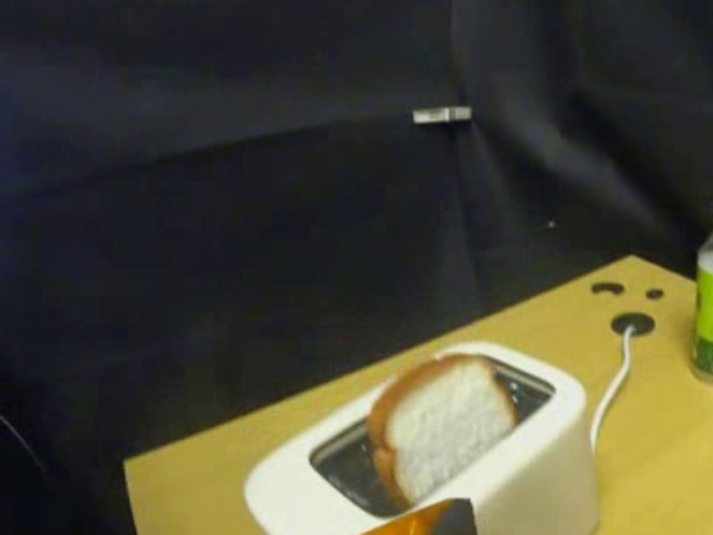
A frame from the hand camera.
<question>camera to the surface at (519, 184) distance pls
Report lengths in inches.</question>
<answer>around 39.5 inches</answer>
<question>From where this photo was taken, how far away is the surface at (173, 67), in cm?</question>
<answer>around 79.7 centimeters</answer>
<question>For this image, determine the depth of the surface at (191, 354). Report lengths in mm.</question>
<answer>around 923 millimeters</answer>
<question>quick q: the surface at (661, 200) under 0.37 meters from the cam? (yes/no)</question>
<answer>no</answer>
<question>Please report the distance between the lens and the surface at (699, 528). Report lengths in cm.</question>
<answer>around 34.8 centimeters</answer>
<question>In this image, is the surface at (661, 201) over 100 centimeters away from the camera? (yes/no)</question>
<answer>no</answer>
